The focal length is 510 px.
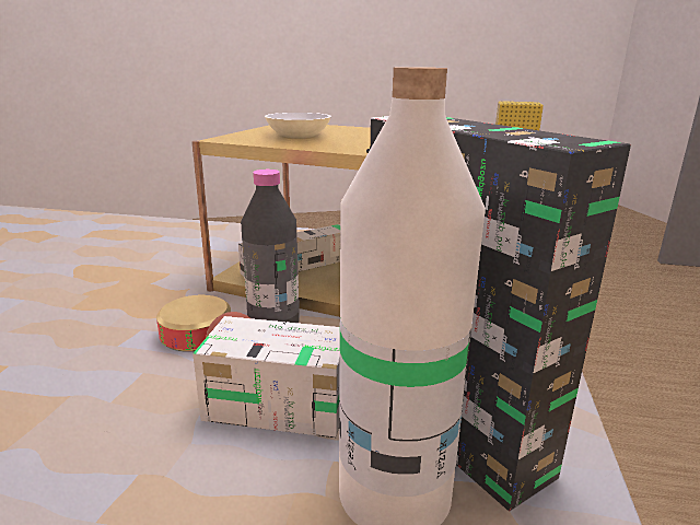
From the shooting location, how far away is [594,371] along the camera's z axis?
2177mm

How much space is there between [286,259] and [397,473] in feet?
1.035

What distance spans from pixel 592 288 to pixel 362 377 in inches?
6.55

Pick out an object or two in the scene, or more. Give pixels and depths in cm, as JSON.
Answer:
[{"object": "can", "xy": [188, 321], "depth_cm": 58.0}, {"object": "bottle", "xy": [270, 253], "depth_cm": 58.8}, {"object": "box", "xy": [270, 375], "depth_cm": 44.2}]

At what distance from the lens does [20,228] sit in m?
0.986

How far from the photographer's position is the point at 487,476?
1.301 ft

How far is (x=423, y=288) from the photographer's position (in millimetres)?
288

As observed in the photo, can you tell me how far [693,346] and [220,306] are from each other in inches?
98.91

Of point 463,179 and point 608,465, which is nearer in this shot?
point 463,179

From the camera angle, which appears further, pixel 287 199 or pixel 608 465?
pixel 287 199

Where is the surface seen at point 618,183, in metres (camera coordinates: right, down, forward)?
(0.168, -0.050, 0.320)

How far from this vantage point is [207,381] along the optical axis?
45.6 cm

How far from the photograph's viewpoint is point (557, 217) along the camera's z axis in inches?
11.77

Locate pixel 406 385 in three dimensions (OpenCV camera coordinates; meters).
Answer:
(0.034, 0.075, 0.313)

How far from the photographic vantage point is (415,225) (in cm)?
27.4

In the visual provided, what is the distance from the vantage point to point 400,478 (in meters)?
0.341

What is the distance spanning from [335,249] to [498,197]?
469 mm

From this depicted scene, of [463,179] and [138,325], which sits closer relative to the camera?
[463,179]
